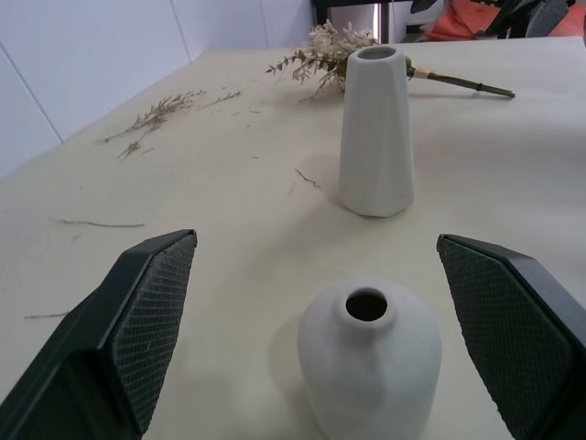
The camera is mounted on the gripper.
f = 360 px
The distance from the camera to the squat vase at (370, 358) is 14.3 centimeters.
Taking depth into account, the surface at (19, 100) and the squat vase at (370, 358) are 70.6 centimeters apart.
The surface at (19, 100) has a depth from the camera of 59.3 centimeters.
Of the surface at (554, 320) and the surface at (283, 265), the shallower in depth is the surface at (554, 320).
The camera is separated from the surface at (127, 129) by 62.1 centimeters.
